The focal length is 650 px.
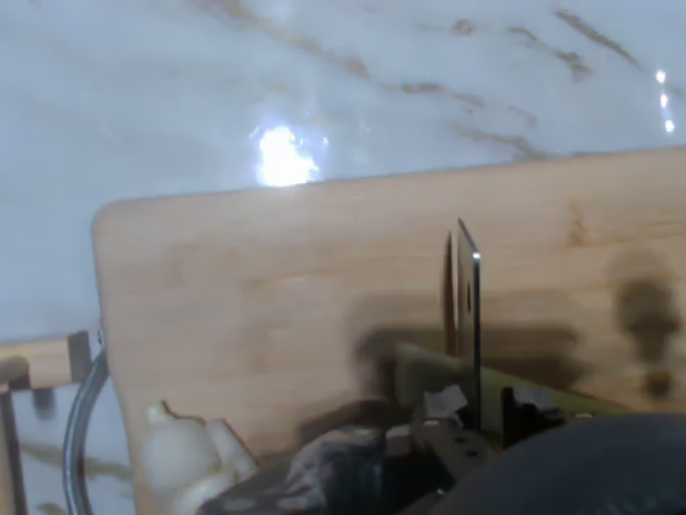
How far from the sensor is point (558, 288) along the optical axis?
27.9cm

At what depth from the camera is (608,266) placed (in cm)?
27.9

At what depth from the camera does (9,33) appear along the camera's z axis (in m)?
0.289

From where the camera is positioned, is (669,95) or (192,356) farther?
(669,95)

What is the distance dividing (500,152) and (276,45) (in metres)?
0.113

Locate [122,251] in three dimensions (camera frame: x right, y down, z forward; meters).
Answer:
(-0.091, -0.003, 0.273)

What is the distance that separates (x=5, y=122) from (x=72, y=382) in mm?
117

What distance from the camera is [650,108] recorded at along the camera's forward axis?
298mm

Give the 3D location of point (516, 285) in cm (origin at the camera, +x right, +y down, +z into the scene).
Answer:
(7.6, 1.2, 27.9)

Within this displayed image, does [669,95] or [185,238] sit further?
[669,95]

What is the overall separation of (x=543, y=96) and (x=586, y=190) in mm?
51

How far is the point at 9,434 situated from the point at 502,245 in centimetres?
23.1

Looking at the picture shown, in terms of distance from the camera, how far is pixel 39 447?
29.2 cm

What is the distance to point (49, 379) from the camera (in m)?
0.273

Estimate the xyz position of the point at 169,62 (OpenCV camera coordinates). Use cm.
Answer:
(-7.7, -8.6, 29.1)

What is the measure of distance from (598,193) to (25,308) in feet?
0.839

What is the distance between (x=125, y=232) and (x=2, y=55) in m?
0.098

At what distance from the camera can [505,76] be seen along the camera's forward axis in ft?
0.971

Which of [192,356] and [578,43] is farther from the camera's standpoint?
[578,43]

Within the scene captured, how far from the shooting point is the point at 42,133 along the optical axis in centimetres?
29.1

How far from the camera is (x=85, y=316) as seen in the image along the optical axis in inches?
11.51
